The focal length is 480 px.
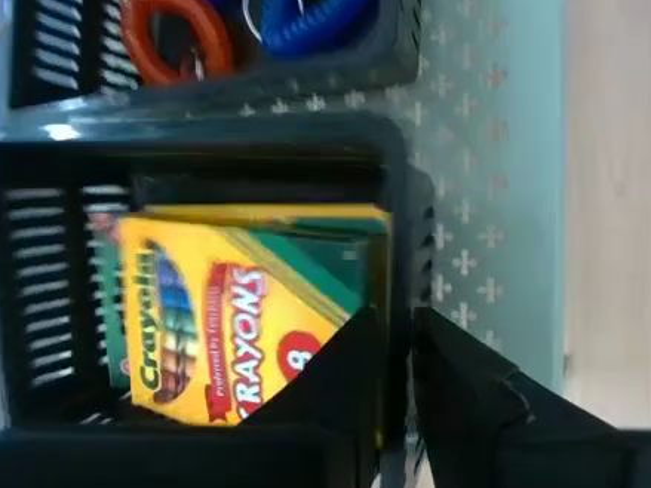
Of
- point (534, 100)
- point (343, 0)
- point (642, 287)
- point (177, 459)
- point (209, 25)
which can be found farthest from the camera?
point (642, 287)

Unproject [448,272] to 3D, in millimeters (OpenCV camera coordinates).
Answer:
(38, 9, 146)

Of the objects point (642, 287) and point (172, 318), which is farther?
point (642, 287)

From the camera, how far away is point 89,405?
18.7 centimetres

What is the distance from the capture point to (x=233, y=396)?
152 millimetres

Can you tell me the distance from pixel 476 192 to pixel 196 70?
0.118 m

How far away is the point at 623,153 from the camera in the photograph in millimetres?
252

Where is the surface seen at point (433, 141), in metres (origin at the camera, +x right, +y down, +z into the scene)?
(0.034, -0.032, 0.150)

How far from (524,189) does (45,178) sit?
0.161m

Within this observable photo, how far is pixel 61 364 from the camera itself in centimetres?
18.3

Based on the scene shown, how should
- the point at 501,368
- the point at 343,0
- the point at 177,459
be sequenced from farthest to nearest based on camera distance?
1. the point at 343,0
2. the point at 501,368
3. the point at 177,459

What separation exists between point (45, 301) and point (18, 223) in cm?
3.0

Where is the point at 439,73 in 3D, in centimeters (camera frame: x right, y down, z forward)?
(3.6, -5.4, 14.9)

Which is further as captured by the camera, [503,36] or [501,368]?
[503,36]

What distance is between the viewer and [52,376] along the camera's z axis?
180 millimetres

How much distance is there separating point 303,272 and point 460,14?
0.306 feet

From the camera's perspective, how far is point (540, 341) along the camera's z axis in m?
0.132

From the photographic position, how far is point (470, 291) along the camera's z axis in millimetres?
142

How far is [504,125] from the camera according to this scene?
0.139 meters

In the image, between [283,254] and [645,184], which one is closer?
[283,254]

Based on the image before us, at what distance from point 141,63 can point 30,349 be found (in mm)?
119

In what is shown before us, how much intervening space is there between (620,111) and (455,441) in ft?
0.824

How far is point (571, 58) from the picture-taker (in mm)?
267
